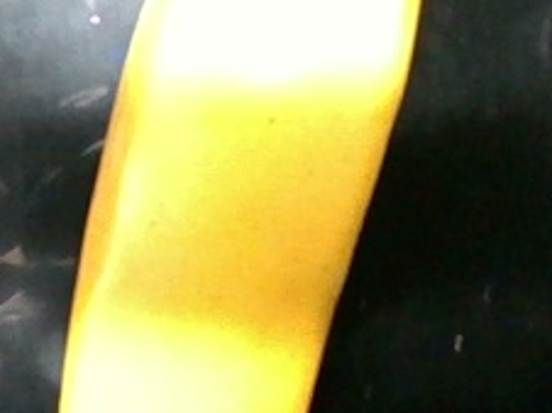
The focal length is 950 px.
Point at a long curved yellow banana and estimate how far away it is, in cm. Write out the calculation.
Position in the image: (267, 64)
Edge pixels: (94, 204), (347, 259)
Size in the image = √((347 − 94)² + (259 − 204)²) = 259 px
Physical size ≈ 3.0 cm
Depth = focal length × physical size / size in the image = 950 × 3.0 / 259 = 11.0 cm
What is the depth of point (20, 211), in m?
0.15
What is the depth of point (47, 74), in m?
0.15
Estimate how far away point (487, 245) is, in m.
0.16
